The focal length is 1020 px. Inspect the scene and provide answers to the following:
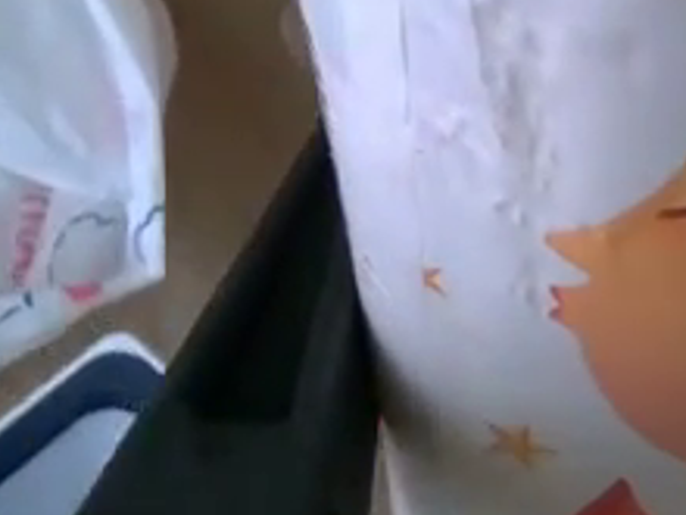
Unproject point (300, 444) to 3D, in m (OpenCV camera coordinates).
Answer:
(-0.003, 0.014, 0.083)

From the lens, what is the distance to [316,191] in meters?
0.11

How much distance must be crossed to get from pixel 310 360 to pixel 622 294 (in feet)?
0.10

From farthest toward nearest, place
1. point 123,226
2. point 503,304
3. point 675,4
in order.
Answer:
point 123,226 > point 503,304 > point 675,4

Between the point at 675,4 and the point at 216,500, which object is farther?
the point at 216,500

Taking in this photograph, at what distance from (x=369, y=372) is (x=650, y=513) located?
2.9 cm

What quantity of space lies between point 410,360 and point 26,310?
258 mm

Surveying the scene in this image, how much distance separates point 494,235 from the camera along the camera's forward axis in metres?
0.07

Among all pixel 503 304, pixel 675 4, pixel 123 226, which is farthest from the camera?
pixel 123 226

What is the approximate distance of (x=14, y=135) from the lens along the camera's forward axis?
0.35 m

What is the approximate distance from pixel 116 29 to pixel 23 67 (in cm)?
3.5

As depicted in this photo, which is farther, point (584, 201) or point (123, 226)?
point (123, 226)

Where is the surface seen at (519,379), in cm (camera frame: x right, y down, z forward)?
(1.4, 1.0, 8.2)

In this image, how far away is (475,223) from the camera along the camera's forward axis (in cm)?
7.2

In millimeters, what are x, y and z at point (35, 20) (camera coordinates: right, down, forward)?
(-100, -80, 361)

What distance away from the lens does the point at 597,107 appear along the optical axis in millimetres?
61

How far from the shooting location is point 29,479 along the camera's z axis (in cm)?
28.4

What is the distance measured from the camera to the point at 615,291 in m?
0.07

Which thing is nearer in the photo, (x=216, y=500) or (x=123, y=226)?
(x=216, y=500)

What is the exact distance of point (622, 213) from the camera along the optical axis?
0.07 metres

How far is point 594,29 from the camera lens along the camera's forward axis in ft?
0.19

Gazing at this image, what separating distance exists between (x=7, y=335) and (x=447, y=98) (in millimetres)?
284
